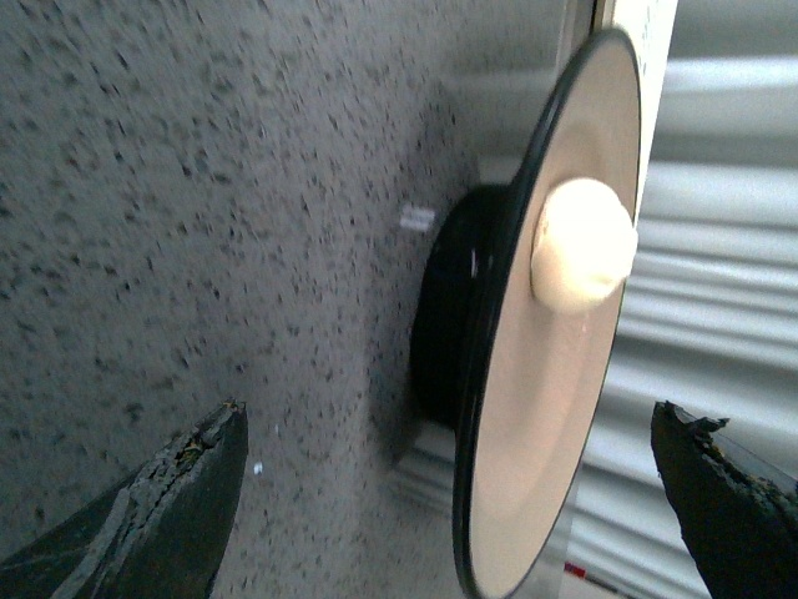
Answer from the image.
Advance the TCP 27 centimetres along its approach direction: would it remain short of the plate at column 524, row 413? Nope
Whether the plate is to the gripper's right. Yep
L/R offset to the bun from the tips in cm? Right by 6.4 centimetres
How far from the camera would you say the bun is in cm? 19.5 centimetres
